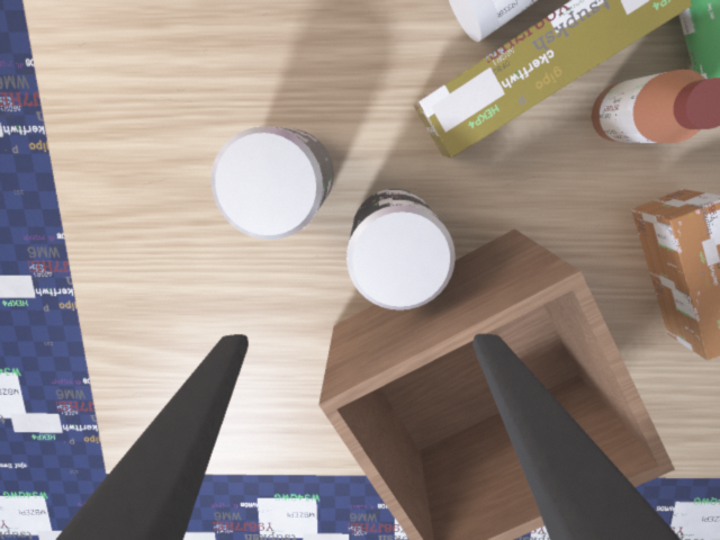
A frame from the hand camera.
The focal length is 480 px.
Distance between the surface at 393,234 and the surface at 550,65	170 millimetres
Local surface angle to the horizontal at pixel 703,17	68 degrees
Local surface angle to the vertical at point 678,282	0 degrees
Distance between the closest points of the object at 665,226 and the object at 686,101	59 millimetres
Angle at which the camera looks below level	74 degrees
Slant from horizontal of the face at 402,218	1 degree
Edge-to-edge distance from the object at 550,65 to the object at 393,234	39 millimetres
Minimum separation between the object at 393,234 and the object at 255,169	28 millimetres
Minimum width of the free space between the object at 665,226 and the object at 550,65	129 millimetres
